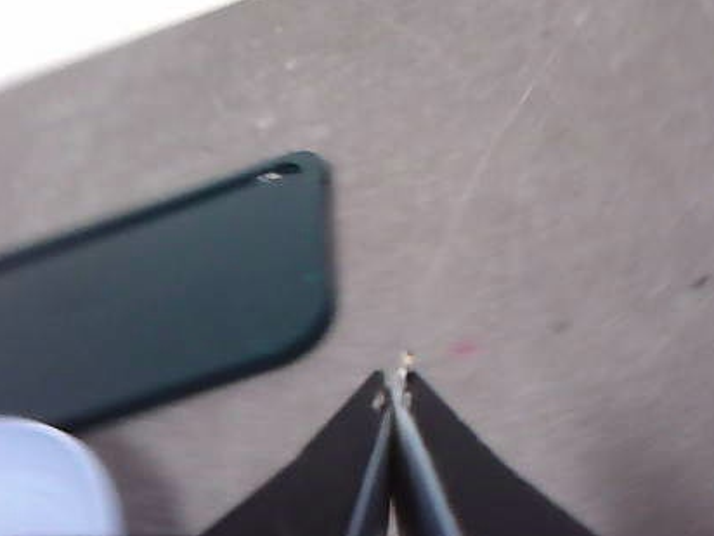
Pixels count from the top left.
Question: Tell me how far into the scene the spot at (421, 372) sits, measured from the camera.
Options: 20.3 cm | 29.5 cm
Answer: 29.5 cm

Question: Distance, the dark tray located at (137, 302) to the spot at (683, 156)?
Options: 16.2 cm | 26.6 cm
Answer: 26.6 cm

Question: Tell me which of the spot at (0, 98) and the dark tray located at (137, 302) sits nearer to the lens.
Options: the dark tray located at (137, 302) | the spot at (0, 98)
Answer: the dark tray located at (137, 302)

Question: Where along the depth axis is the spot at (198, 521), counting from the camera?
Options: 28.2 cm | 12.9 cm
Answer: 28.2 cm

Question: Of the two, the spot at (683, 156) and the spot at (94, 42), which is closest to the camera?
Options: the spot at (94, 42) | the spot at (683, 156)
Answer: the spot at (683, 156)

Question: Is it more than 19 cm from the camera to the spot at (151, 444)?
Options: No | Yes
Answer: Yes

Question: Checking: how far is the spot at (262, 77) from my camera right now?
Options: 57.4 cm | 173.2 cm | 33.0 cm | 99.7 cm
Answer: 57.4 cm

